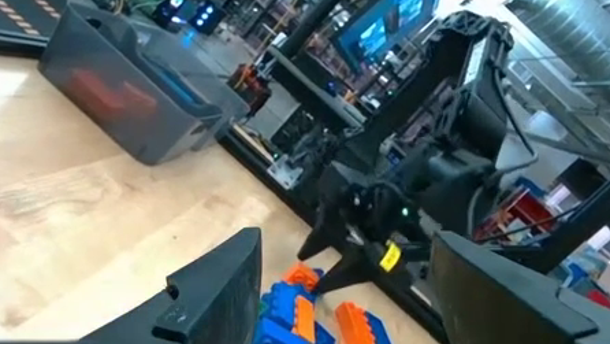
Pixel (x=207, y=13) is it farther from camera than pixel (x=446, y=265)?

yep

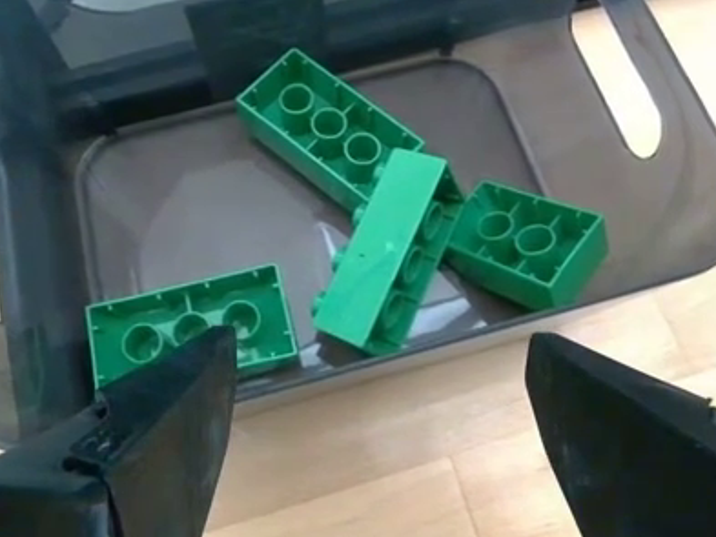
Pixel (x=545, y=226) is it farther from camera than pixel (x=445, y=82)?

nope

